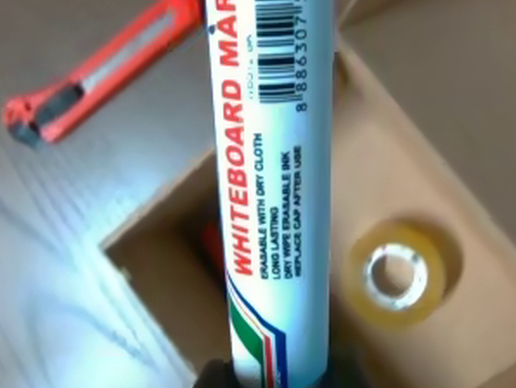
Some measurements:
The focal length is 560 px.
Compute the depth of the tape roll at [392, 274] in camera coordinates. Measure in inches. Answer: About 12.3 in from the camera.
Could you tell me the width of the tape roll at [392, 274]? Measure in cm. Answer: It's about 5.5 cm across.
